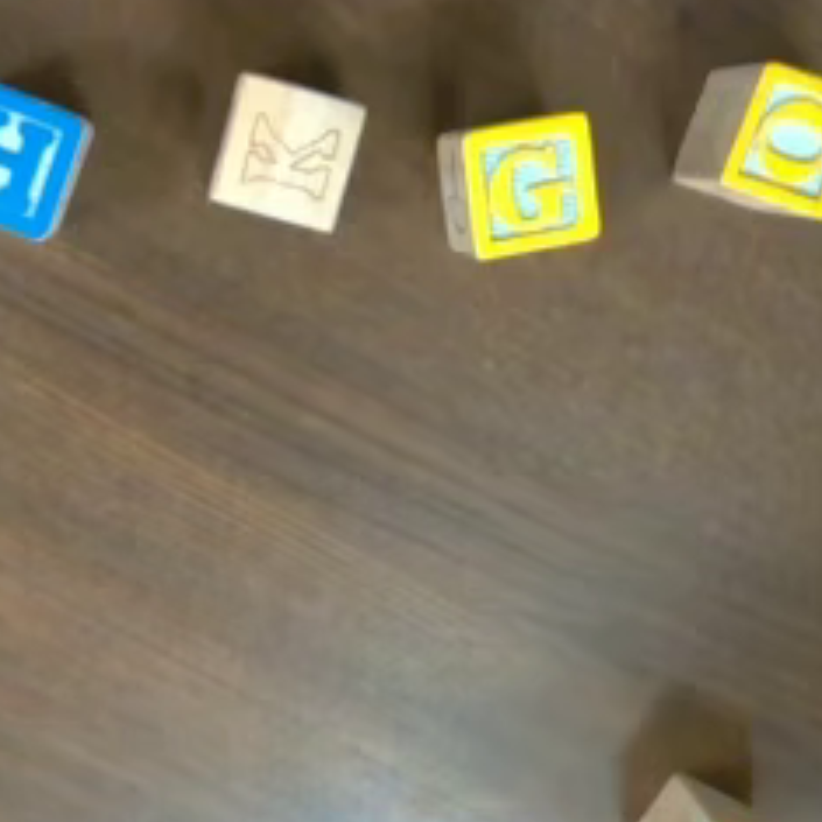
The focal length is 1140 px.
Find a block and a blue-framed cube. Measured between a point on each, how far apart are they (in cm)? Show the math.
Block: pixel (292, 131), depth: about 26.4 cm
Blue-framed cube: pixel (12, 148), depth: about 26.3 cm
Difference across the image: about 6.5 cm
Depth difference = 26.4 - 26.3 = 0.1 cm
Total distance = sqrt(difference across the image^2 + depth difference^2) = sqrt(6.5^2 + 0.1^2) = 6.5 cm
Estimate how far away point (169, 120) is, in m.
0.293
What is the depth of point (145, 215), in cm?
29.8
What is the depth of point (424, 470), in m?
0.318
